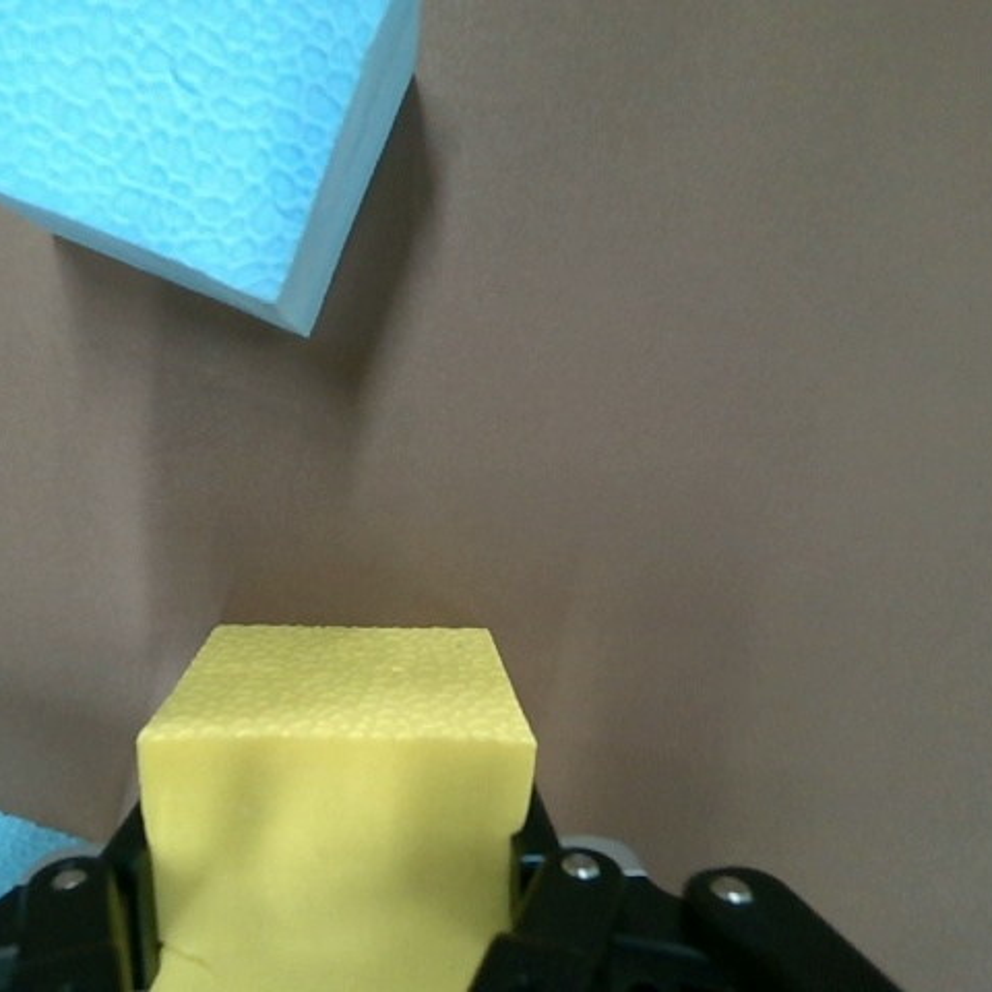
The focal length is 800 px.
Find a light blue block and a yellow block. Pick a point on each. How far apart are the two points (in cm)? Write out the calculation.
Light blue block: pixel (197, 139), depth ≈ 10.8 cm
Yellow block: pixel (335, 773), depth ≈ 12.0 cm
Gap in the image plane ≈ 9.2 cm
Depth gap = 12.0 - 10.8 = 1.2 cm
Straight-line distance = sqrt(gap in the image plane^2 + depth gap^2) = sqrt(9.2^2 + 1.2^2) = 9.3 cm
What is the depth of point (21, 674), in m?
0.178
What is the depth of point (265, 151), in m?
0.108
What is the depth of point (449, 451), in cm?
17.3
